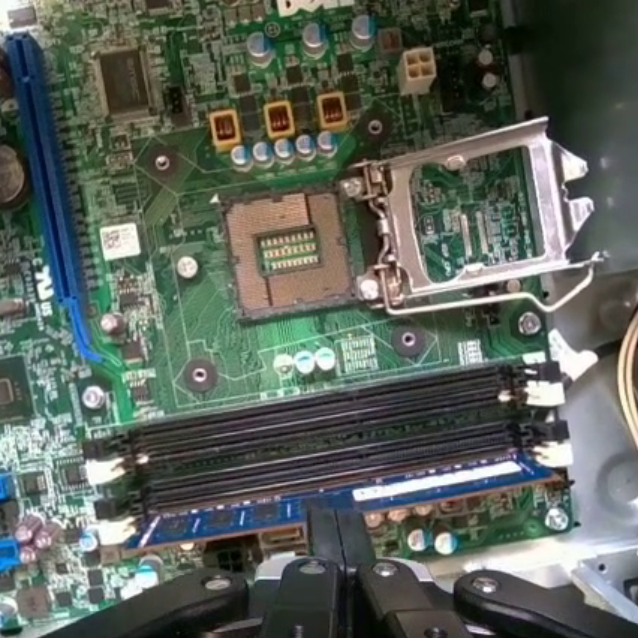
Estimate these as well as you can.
width (the CPU socket located at [285, 247]): 3.9 centimetres.
the ram located at [457, 484] distance from viewpoint: 18.3 centimetres.
range to the CPU socket located at [285, 247]: 20.7 centimetres.
